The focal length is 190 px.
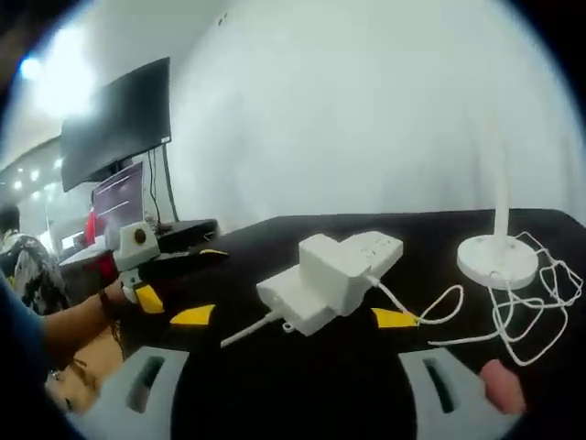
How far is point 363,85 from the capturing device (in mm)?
474

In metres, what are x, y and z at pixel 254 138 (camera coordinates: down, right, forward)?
(-0.401, -0.196, 0.872)

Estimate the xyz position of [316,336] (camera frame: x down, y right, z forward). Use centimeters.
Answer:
(10.6, 2.0, 15.3)

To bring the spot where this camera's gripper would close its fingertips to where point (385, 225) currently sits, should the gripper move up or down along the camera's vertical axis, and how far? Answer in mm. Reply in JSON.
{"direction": "up", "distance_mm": 45}

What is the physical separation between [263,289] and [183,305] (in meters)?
0.137

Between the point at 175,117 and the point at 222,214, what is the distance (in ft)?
4.662

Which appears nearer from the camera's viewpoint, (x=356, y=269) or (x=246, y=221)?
(x=356, y=269)

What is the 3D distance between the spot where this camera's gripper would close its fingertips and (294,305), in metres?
0.044

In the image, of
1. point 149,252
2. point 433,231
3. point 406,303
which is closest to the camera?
point 406,303

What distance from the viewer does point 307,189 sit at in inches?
29.47

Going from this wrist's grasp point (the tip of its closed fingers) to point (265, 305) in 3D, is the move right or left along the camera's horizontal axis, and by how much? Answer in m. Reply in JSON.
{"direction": "left", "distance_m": 0.045}

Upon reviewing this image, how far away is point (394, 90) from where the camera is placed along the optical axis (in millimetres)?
417

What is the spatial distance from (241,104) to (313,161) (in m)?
0.568

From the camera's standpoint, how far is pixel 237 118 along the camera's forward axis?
36.12 inches

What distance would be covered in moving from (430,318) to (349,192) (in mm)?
538

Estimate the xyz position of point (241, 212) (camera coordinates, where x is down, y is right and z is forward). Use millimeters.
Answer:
(-52, -312, 1112)

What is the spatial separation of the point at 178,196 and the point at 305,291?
2304mm

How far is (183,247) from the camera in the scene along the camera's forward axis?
1139mm

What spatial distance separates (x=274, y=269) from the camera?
1.046ft

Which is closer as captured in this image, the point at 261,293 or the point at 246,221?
the point at 261,293

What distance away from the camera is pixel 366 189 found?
0.584 m

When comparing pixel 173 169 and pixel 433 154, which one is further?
pixel 173 169

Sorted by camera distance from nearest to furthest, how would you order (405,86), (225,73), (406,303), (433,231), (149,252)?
(406,303) → (149,252) → (433,231) → (405,86) → (225,73)

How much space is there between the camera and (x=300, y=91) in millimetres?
628

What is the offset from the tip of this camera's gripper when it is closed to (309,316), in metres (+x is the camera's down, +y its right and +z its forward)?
(0.027, 0.001, 0.023)

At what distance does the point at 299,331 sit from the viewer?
6.33 inches

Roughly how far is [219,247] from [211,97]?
1.125m
